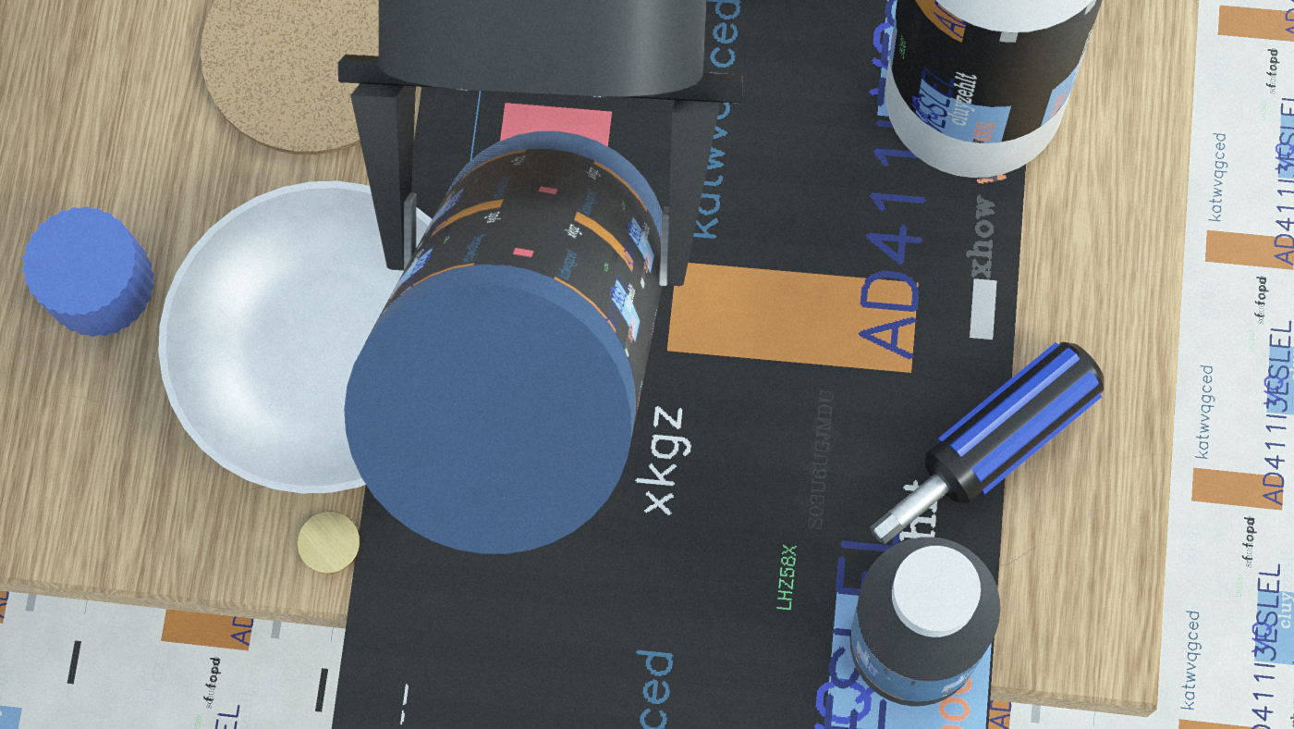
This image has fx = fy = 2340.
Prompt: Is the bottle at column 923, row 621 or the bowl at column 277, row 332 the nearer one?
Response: The bottle

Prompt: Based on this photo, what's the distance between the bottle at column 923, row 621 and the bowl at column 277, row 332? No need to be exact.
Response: 314 mm

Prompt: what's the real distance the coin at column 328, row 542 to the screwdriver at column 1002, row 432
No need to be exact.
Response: 274 mm

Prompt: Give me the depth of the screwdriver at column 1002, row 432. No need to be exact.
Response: 922 mm

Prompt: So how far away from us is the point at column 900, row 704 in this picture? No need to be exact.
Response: 922 mm

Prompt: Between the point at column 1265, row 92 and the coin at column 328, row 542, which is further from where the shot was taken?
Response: The point at column 1265, row 92

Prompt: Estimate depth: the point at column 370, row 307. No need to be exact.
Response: 972 mm

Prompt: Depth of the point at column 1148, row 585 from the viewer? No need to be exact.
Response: 931 mm

